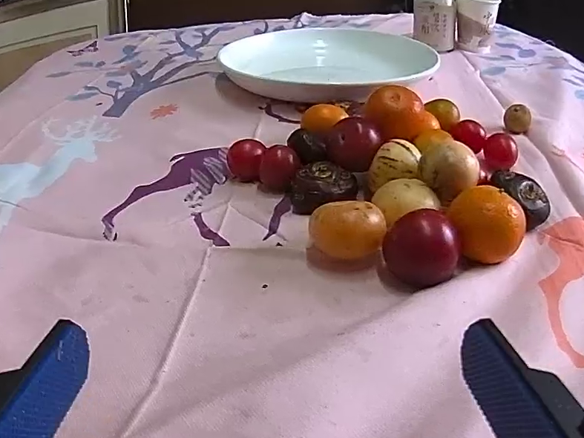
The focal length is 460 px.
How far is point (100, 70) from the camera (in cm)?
60.9
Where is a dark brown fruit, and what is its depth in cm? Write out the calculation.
Position in the image: (319, 182)
Endpoints: (290, 196), (353, 174)
Apparent size = sqrt((353 - 290)**2 + (196 - 174)**2) = 67 px
Physical size ~ 4.4 cm
Distance = focal length * physical size / apparent size = 460 * 4.4 / 67 = 30.2 cm
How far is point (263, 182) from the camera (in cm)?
32.2
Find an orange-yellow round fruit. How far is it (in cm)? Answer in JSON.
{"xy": [488, 220], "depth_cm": 22.4}
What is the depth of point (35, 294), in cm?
23.6
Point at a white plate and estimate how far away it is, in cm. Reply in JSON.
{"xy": [311, 65], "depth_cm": 55.6}
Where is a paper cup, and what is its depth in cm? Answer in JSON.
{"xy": [476, 8], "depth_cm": 57.1}
